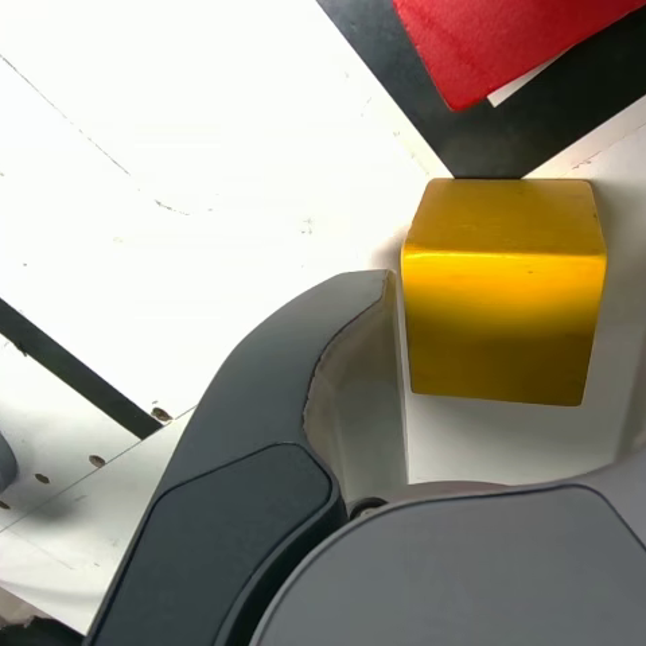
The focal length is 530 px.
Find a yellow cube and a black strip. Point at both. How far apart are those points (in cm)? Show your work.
Yellow cube: pixel (502, 255), depth ≈ 10.1 cm
Black strip: pixel (32, 342), depth ≈ 21.5 cm
Difference in the image plane ≈ 17.0 cm
Depth difference = 21.5 − 10.1 = 11.4 cm
Distance = √(difference in the image plane² + depth difference²) = √(17.0² + 11.4²) = 20.5 cm
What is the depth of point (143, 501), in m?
0.273
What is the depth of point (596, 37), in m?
0.112
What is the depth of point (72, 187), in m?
0.165
